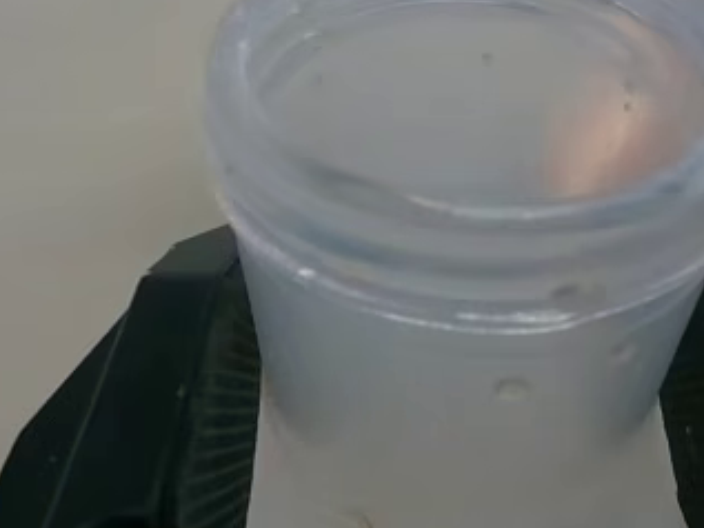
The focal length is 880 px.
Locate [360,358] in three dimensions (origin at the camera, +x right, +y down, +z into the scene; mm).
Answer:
(1, 8, 74)

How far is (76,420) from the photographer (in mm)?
65

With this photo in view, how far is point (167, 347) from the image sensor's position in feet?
0.225

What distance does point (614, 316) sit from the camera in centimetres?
7.0

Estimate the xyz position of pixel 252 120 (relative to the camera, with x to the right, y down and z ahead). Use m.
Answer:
(-0.008, -0.012, 0.071)

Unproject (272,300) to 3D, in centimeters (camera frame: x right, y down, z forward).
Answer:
(-0.7, 0.3, 7.5)

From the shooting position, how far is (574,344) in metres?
0.071

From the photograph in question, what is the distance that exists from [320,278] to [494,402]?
0.019 meters

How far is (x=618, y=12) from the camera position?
82 millimetres

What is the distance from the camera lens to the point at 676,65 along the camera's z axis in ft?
0.259

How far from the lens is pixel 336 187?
64mm

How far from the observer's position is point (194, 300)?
7.3cm

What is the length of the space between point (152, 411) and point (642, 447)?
0.052 m

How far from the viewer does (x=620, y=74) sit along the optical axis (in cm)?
8.2

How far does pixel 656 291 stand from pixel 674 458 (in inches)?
0.82
